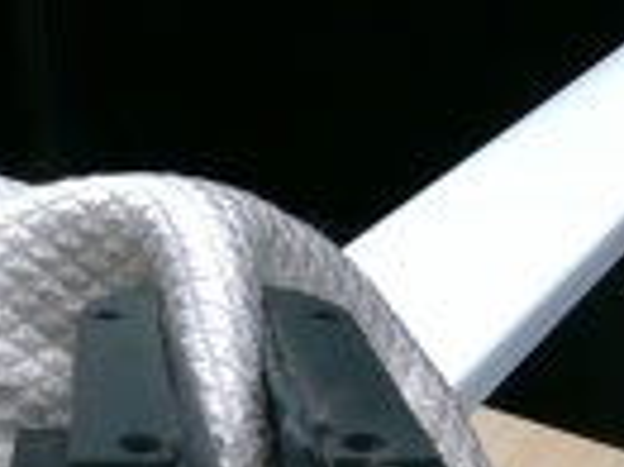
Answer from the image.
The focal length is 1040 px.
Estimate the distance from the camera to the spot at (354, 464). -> 7.8 centimeters
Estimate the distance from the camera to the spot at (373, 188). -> 149.3 centimeters
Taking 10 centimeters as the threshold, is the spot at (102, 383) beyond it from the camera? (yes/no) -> no
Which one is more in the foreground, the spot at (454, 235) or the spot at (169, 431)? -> the spot at (169, 431)
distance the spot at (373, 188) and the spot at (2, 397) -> 138.2 centimeters
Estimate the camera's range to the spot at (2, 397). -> 11.9 centimeters
